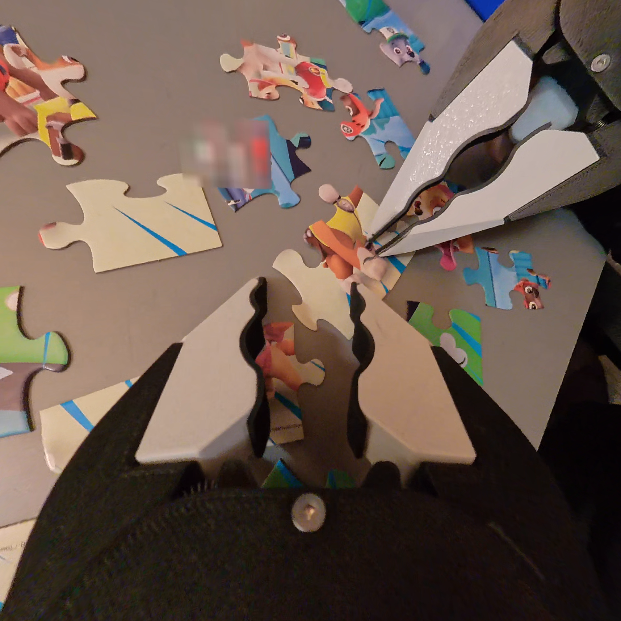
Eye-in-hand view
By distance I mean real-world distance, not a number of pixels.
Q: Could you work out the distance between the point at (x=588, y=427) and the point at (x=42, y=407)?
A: 350 millimetres
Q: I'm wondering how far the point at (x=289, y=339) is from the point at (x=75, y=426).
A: 93 millimetres
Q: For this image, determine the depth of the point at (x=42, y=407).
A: 114 millimetres
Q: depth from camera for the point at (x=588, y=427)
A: 228 millimetres
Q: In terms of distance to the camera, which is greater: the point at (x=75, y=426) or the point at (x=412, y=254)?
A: the point at (x=412, y=254)
